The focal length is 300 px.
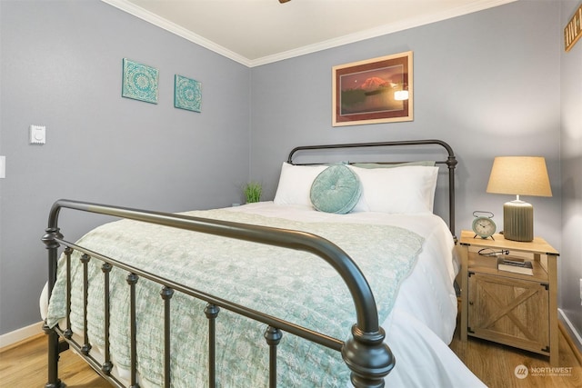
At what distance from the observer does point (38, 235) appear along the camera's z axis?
1.94 metres

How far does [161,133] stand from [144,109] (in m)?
0.23

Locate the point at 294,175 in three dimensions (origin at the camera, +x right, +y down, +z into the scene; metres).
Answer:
(0.03, -0.16, 2.66)

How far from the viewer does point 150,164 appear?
255 centimetres

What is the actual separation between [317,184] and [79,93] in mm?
1823

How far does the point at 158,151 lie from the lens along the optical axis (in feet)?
8.56

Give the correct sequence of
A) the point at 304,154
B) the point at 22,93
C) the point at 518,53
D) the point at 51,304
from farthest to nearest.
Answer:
the point at 304,154, the point at 518,53, the point at 22,93, the point at 51,304

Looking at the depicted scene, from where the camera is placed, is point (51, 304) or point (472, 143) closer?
point (51, 304)

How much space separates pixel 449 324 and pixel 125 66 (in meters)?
2.78

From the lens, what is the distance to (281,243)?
0.63 metres

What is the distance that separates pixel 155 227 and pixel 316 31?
92.3 inches

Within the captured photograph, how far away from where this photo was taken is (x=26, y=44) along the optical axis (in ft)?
6.07

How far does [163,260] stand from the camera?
106 cm

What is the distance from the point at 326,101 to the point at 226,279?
2557mm

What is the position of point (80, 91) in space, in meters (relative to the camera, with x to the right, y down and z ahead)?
(-1.49, -0.73, 2.10)

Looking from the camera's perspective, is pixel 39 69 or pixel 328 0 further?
pixel 328 0

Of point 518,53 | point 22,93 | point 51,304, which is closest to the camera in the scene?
point 51,304

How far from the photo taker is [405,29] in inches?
104

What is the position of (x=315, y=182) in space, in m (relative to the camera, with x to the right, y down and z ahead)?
(0.19, -0.09, 2.33)

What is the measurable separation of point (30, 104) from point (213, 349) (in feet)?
6.75

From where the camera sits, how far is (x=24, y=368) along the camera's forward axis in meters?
1.62

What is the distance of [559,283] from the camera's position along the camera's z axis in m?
2.09

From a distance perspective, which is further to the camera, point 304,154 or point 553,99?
point 304,154
